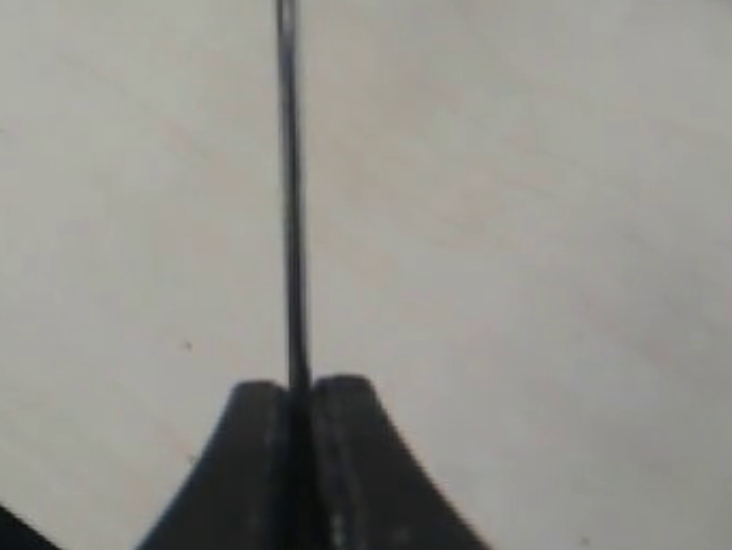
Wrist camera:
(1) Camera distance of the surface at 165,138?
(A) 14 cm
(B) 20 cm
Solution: (B)
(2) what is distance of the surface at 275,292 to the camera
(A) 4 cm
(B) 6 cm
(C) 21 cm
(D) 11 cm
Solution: (C)
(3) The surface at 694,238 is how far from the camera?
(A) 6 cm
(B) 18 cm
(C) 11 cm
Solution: (B)
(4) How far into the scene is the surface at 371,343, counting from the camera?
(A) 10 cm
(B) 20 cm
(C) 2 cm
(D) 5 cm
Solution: (B)
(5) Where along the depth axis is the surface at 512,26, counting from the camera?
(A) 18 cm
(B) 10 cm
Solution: (A)
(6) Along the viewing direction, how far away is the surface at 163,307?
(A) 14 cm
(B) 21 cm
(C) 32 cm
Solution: (B)
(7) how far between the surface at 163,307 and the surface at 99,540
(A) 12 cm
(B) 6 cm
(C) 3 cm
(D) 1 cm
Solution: (B)
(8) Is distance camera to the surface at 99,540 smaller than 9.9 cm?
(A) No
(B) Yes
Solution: (A)
